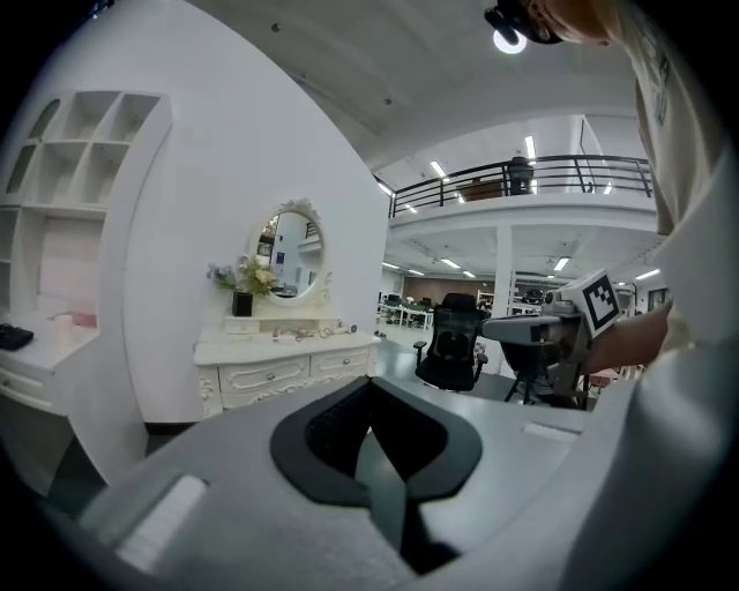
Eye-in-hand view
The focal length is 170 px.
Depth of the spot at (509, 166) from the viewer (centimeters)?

237.1 centimeters

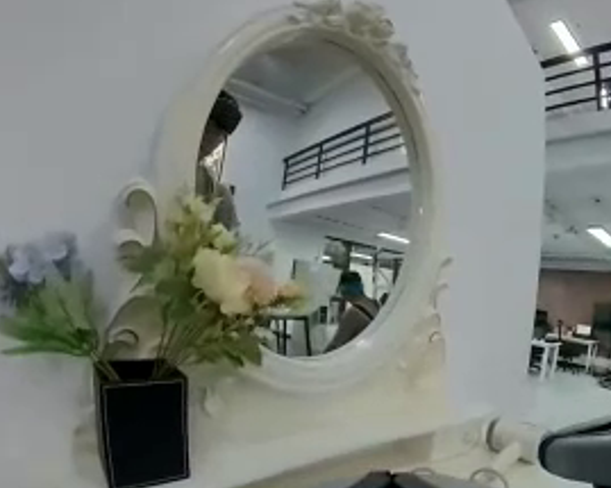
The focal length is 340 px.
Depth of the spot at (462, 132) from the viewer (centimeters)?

79.5 centimeters

